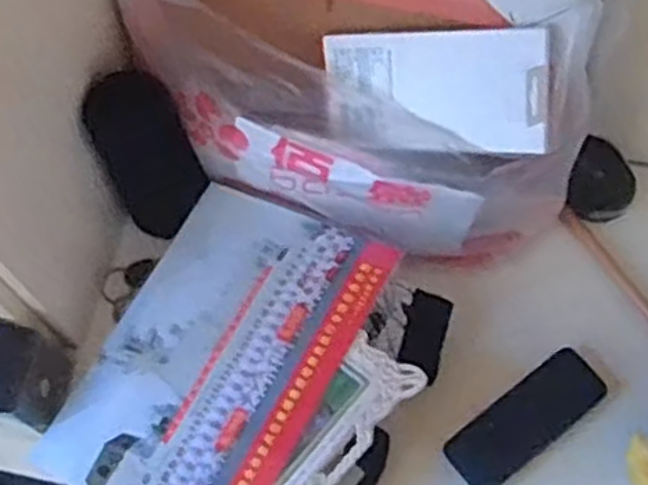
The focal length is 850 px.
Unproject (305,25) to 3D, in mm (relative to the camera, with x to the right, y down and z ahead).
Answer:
(-14, -175, 697)

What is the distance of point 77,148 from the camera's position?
74.4 cm

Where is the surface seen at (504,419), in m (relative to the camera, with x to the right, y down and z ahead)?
(0.159, 0.156, 0.740)

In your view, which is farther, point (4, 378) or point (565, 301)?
point (565, 301)

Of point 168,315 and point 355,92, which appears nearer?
point 355,92

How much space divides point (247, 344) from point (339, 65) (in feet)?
0.79

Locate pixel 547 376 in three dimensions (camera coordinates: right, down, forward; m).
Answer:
(0.199, 0.119, 0.749)

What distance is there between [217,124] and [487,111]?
0.22 meters

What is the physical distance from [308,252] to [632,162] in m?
0.35

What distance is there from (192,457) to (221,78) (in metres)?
0.30

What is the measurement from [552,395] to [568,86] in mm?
279

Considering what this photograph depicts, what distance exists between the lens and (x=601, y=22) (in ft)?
1.98

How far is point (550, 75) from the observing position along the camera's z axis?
0.62 metres

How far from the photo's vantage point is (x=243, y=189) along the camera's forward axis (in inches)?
31.29

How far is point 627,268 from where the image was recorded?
0.80 m

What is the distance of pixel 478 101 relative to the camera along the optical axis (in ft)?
2.13

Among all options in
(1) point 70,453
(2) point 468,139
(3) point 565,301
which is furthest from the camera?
(3) point 565,301

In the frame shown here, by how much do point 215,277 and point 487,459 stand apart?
11.29 inches

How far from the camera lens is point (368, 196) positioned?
697 millimetres

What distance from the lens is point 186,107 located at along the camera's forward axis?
72.8cm

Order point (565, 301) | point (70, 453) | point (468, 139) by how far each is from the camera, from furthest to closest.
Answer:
point (565, 301), point (70, 453), point (468, 139)

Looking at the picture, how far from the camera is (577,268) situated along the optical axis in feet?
2.65

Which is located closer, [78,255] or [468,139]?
[468,139]
